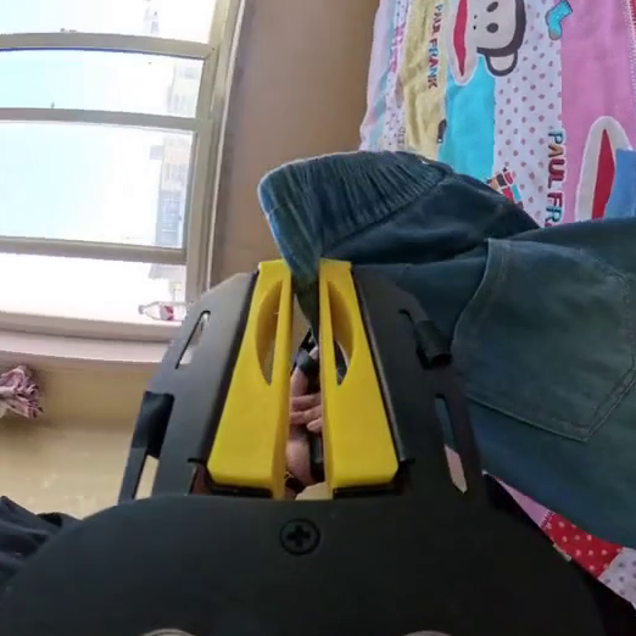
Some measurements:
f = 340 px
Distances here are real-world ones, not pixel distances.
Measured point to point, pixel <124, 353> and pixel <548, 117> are 1.432m apart.
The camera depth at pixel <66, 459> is 0.986m.
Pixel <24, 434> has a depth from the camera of 0.988m.
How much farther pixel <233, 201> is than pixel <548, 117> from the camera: 0.808m.
